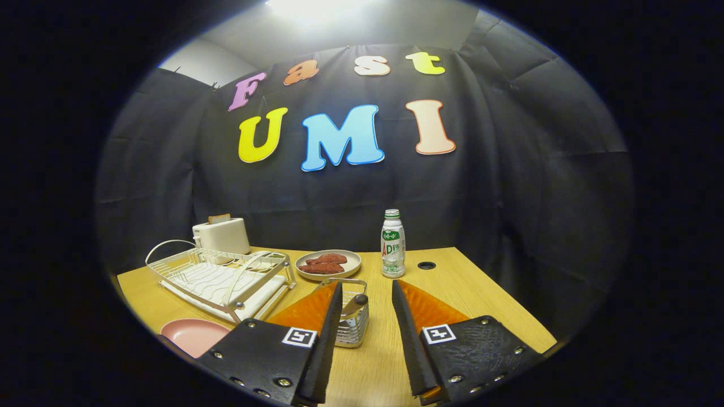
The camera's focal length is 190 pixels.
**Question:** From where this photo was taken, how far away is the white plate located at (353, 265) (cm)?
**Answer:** The depth is 50.3 centimeters.

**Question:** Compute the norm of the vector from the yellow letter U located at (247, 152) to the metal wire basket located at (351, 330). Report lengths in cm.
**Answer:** Roughly 89.1 centimeters.

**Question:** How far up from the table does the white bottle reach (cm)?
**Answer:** I'd say 18.0 centimeters.

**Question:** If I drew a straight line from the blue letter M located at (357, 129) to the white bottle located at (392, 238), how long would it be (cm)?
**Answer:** I get 49.8 centimeters.

